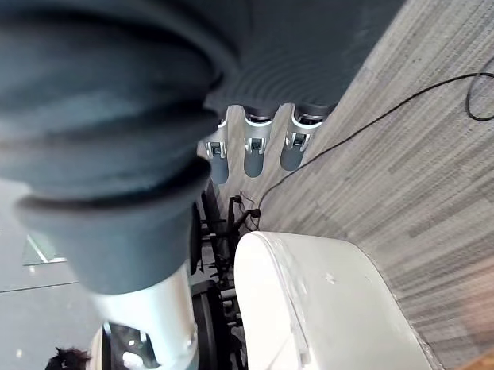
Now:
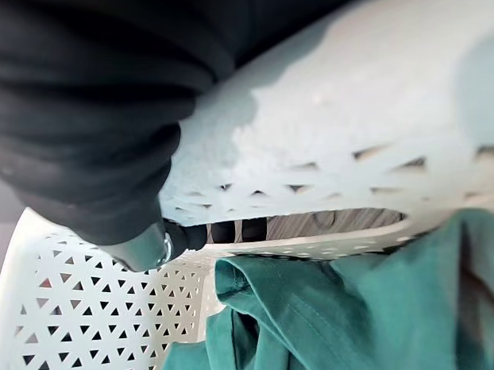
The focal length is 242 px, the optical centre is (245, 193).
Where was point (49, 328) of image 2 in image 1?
out of view
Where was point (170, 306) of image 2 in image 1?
out of view
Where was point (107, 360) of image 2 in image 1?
out of view
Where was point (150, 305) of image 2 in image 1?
out of view
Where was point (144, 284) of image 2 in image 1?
out of view
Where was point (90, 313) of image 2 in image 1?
out of view
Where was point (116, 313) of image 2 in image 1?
out of view
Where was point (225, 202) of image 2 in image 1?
out of view
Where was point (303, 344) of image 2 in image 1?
out of view
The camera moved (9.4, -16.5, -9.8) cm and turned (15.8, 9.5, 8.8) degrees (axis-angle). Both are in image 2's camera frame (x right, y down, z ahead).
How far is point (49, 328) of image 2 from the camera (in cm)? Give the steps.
Match in image 1: out of view, so can't triangulate
Depth by eye ≈ 14.8 cm
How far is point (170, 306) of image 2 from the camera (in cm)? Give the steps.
Match in image 1: out of view, so can't triangulate
Depth by eye ≈ 22.2 cm
